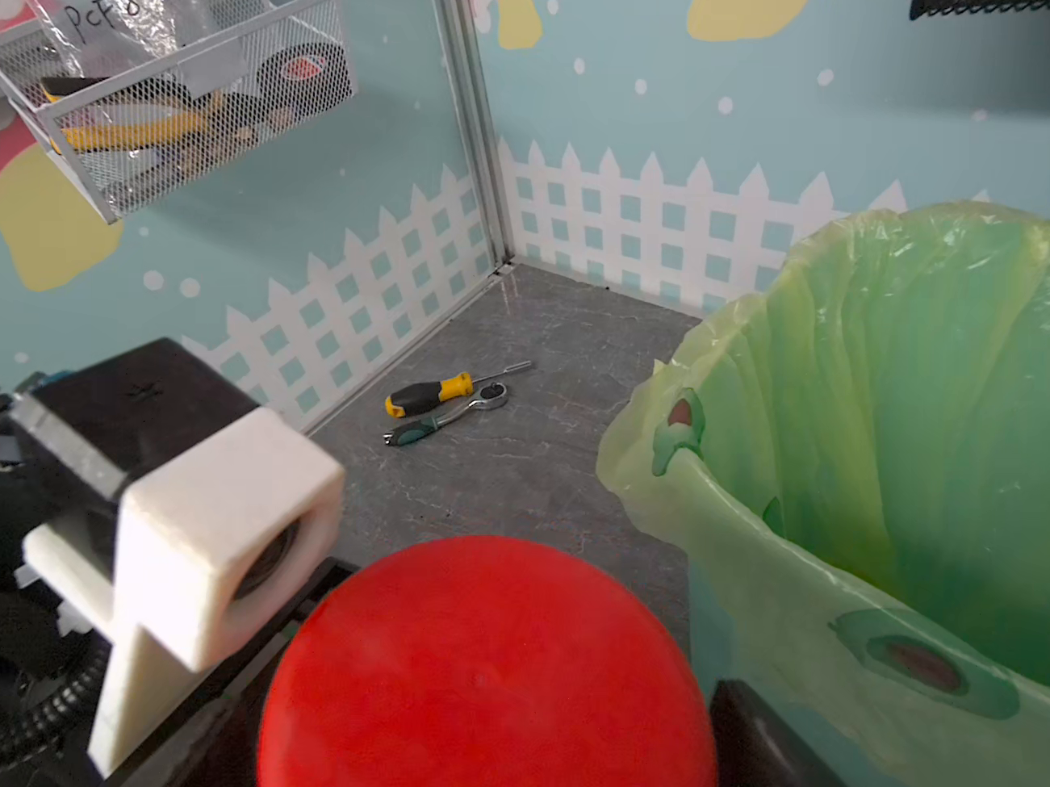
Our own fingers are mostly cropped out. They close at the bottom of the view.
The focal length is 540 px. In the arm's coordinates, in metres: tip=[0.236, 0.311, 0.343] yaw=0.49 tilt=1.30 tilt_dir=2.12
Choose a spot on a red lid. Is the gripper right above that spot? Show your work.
Red lid: at (487, 751)
Going straight down, the gripper lands at: (469, 741)
Error right in the image ≈ 0.008 m
Error up in the image ≈ -0.010 m
Image right, in the arm's axes = (cos(yaw), sin(yaw)) = (cos(0.49), sin(0.49)) = (0.882, 0.471)
Image up, in the arm's axes = (-sin(yaw), cos(yaw)) = (-0.471, 0.882)
Move = error right * image right + error up * image up = 0.008 * (0.882, 0.471) + (-0.010) * (-0.471, 0.882) = (0.012, -0.005) m
New position = tip + move = (0.236, 0.311) + (0.012, -0.005) = (0.248, 0.306) m
Length of the move = sqrt(0.012^2 + (-0.005)^2) = 0.013 m
Lined up (within 0.02 m)? 0.013 < 0.02, so yes
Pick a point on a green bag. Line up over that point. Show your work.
Green bag: at (939, 452)
Going straight down, the gripper lands at: (469, 741)
Error right in the image ≈ 0.227 m
Error up in the image ≈ 0.179 m
Image right, in the arm's axes = (cos(yaw), sin(yaw)) = (cos(0.49), sin(0.49)) = (0.882, 0.471)
Image up, in the arm's axes = (-sin(yaw), cos(yaw)) = (-0.471, 0.882)
Move = error right * image right + error up * image up = 0.227 * (0.882, 0.471) + 0.179 * (-0.471, 0.882) = (0.116, 0.265) m
New position = tip + move = (0.236, 0.311) + (0.116, 0.265) = (0.352, 0.576) m
Length of the move = sqrt(0.116^2 + 0.265^2) = 0.289 m
Lined up already (within 0.02 m)? 0.289 >= 0.02, so no
